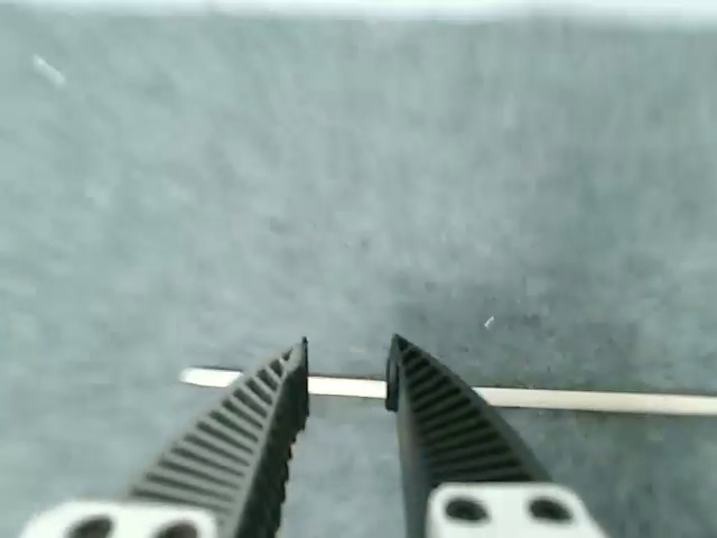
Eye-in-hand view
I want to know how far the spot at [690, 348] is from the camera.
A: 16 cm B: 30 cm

A

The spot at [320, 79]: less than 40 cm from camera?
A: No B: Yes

B

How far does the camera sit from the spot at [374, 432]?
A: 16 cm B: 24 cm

A

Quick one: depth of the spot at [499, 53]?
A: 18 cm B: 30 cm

A

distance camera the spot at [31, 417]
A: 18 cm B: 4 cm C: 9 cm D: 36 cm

A

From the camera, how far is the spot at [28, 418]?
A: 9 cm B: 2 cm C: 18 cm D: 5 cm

C

